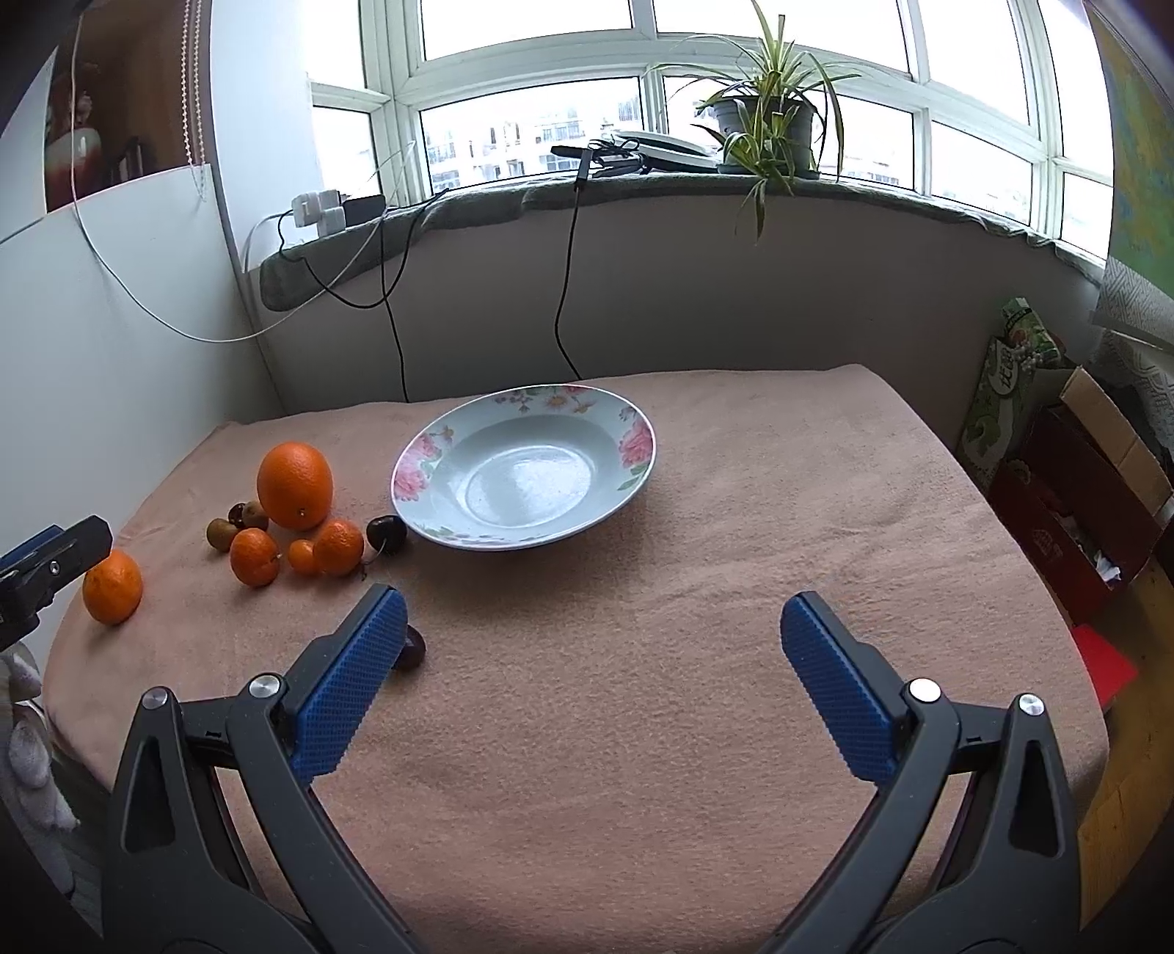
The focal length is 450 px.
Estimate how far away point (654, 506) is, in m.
0.28
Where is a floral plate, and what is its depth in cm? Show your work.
Pixel: (624, 470)
Edges: (389, 490), (656, 446)
Size in the image = √((656 - 389)² + (490 - 446)²) = 271 px
Actual size ≈ 17.6 cm
Depth = focal length × actual size / size in the image = 450 × 17.6 / 271 = 29.2 cm
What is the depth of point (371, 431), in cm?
40.6
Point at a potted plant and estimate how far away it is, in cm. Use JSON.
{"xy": [766, 138], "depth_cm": 33.6}
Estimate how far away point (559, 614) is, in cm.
22.3
